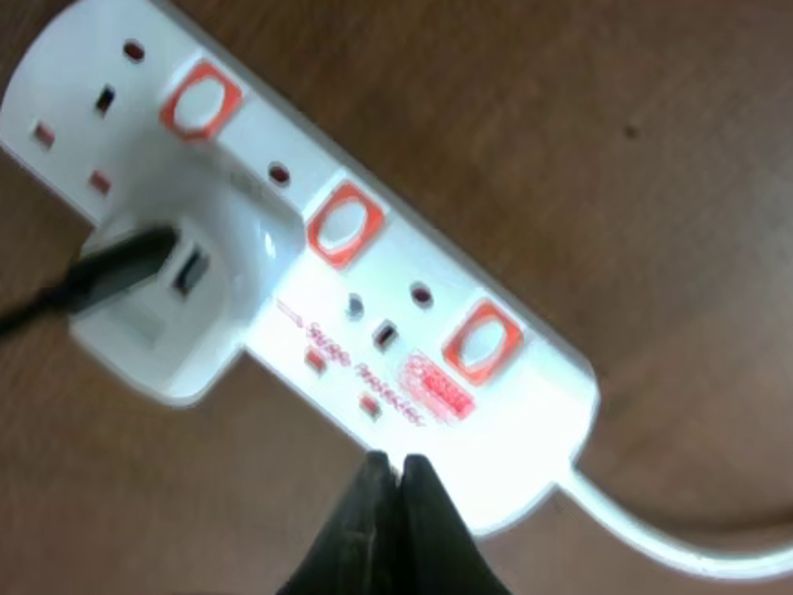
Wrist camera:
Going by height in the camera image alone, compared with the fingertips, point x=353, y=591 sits lower.
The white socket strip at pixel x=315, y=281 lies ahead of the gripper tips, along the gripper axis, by 8.8 cm.
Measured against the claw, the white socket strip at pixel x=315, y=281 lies left.
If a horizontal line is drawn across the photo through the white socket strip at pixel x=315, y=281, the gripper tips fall below it.
